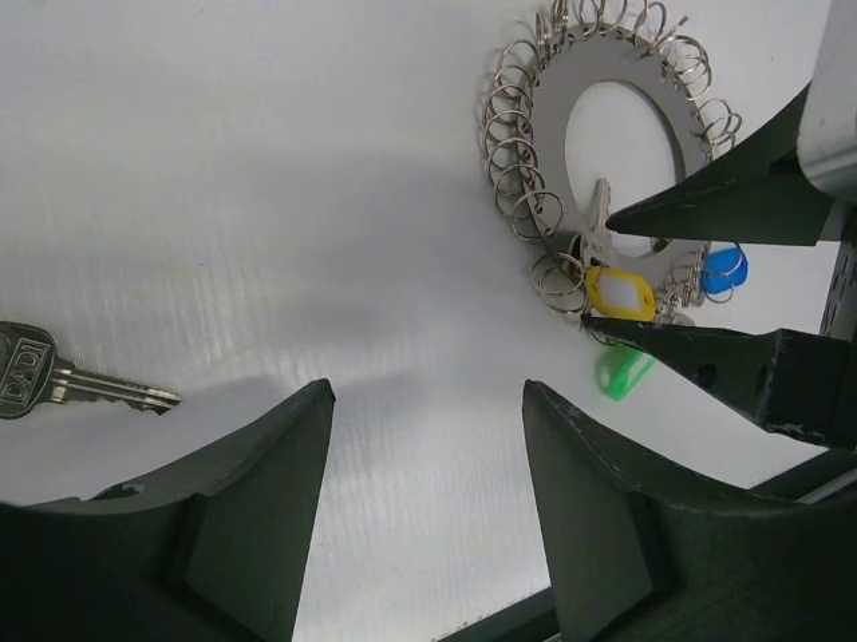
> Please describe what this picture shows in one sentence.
A wrist-camera view shows dark gripper fingers in the foreground, a key lying on the left, and another gripper at the right by a grey ring fitted with many small metal rings, a key and coloured tags.
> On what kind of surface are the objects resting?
A plain, whitish flat surface.
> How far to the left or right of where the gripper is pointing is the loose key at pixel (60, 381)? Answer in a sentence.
In the left-right direction, the loose key at pixel (60, 381) is displaced from the claw by 9.8 cm to the left.
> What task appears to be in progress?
Two grippers appear to be handling keys and a key ring.
